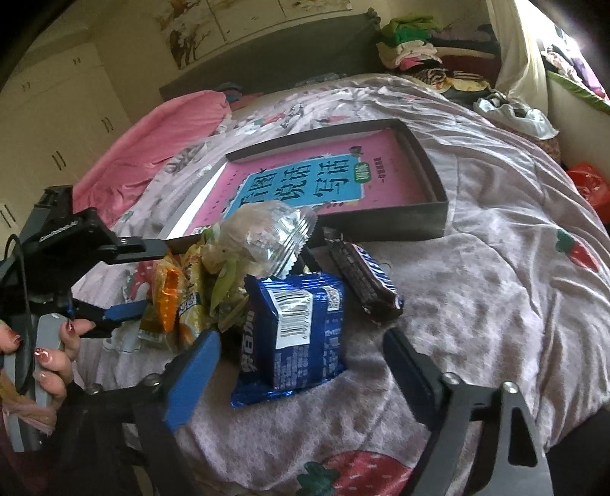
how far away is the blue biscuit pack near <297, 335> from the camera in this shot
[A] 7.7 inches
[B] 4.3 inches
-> B
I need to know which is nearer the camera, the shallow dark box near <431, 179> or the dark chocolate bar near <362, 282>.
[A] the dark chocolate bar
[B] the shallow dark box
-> A
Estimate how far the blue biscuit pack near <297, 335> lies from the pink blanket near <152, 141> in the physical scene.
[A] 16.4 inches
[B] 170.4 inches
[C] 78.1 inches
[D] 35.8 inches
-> D
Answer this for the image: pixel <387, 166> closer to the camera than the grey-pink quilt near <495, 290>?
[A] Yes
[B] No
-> B
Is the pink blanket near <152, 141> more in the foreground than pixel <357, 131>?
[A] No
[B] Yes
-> A
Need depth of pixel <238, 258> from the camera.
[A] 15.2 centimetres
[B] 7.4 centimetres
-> A
